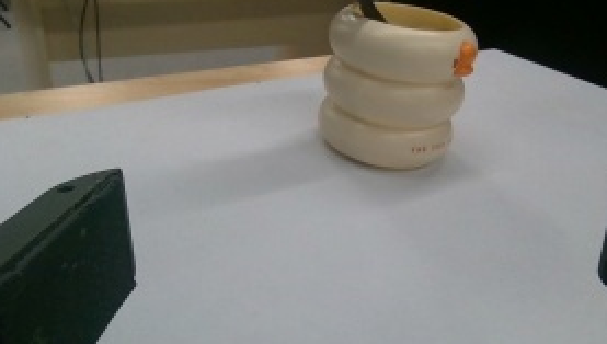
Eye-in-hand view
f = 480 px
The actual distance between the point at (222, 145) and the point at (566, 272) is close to 24.0 centimeters.
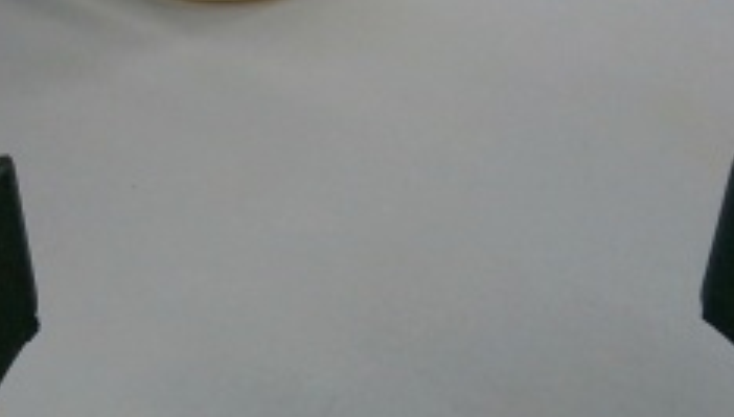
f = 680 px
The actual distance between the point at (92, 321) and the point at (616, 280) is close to 14.1 centimeters.
